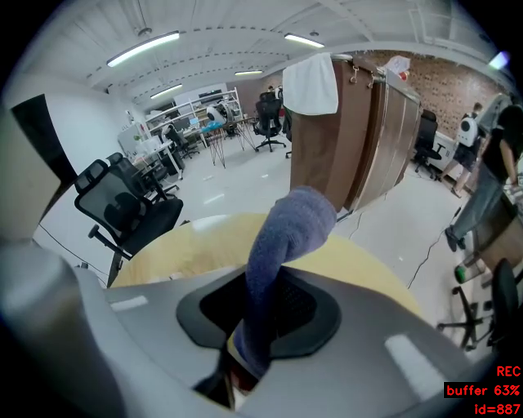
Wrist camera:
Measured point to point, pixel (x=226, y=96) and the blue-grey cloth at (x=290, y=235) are 584.0cm apart.
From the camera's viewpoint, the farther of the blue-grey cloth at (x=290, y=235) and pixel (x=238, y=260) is pixel (x=238, y=260).
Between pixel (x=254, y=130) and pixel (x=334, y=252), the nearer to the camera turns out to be pixel (x=334, y=252).
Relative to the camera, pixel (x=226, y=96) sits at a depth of 380.0cm.
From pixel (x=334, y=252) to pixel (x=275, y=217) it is 13.3cm.
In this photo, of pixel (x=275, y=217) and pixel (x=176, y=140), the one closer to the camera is pixel (x=275, y=217).
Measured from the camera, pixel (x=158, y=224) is 68.0cm away.
